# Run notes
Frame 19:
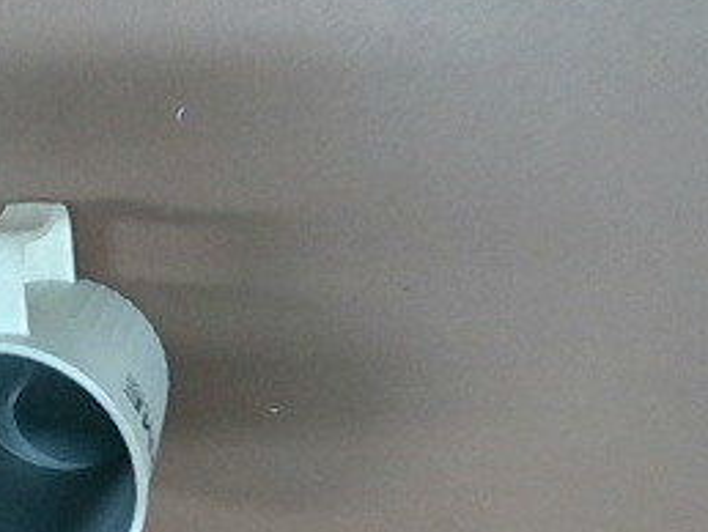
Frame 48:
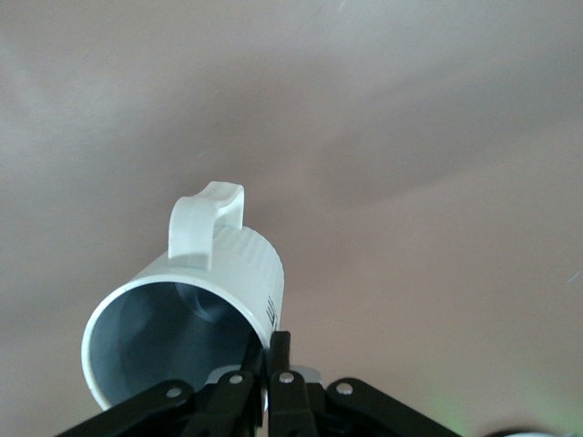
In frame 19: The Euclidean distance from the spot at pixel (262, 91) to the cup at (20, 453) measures 16.1 cm.
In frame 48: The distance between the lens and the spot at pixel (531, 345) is 46.4 cm.
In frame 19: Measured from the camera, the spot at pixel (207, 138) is 37.0 cm away.
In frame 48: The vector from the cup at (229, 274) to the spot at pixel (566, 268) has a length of 43.0 cm.
